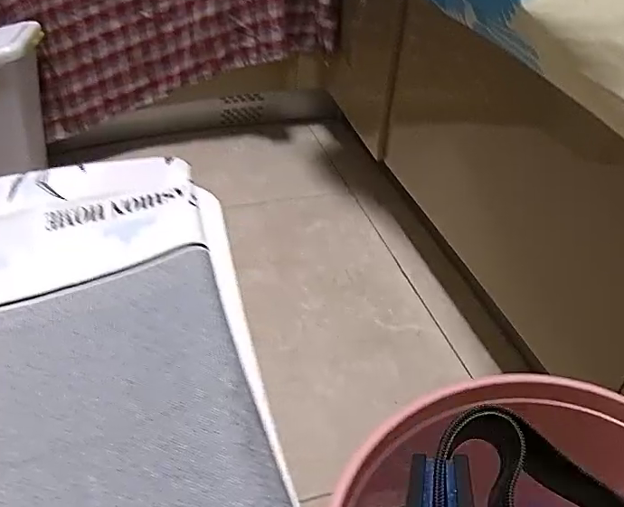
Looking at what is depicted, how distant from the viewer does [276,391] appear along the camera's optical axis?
673 mm

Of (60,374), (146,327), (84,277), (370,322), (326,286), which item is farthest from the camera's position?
(326,286)

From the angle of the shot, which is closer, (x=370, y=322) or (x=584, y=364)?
(x=584, y=364)

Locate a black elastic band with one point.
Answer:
[586,493]

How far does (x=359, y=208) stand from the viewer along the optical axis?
1.009 meters

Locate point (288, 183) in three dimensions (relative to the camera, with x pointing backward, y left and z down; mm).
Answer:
(-1085, 47, -137)

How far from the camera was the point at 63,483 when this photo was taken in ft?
0.712

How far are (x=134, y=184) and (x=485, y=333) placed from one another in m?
0.537

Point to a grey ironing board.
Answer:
(98,430)

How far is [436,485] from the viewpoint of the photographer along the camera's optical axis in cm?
10.2

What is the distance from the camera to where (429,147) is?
77.1cm

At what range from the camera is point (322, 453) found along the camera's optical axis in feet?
1.963

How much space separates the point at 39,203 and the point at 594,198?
459 millimetres

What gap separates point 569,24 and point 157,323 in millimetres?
344

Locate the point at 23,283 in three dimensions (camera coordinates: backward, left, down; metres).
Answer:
(-0.332, 0.192, 0.013)

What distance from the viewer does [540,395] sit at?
31.7 centimetres

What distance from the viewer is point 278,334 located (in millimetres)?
752

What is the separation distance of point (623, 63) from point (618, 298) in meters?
0.216

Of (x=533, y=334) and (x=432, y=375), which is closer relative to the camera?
(x=533, y=334)
